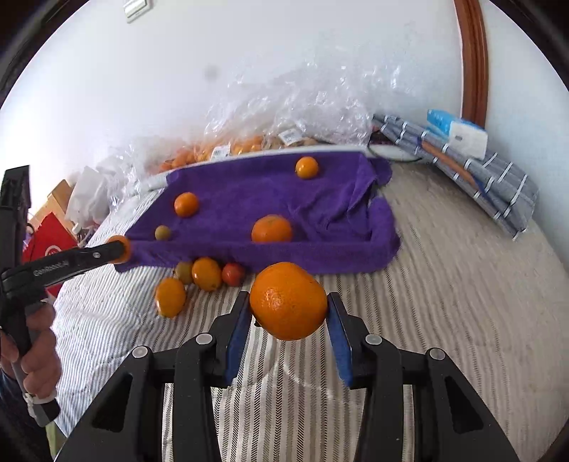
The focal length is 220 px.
* **gripper opening for the big orange near x=287, y=300:** 41 mm.
* **the big orange near x=287, y=300 camera distance:** 99 mm.
